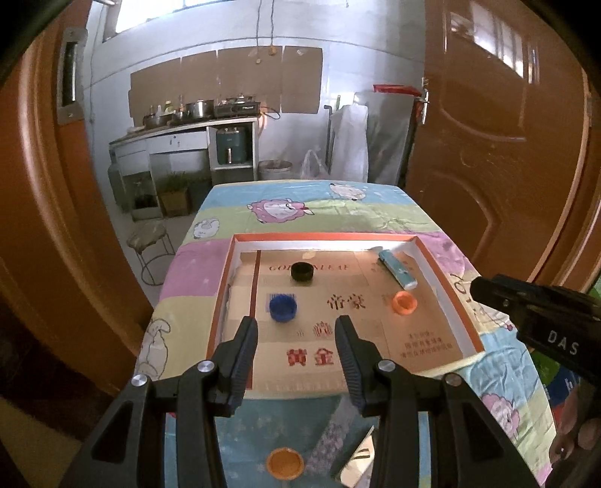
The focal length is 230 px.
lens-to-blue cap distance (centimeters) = 25.1
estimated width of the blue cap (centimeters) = 3.0
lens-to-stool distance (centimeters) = 105.4
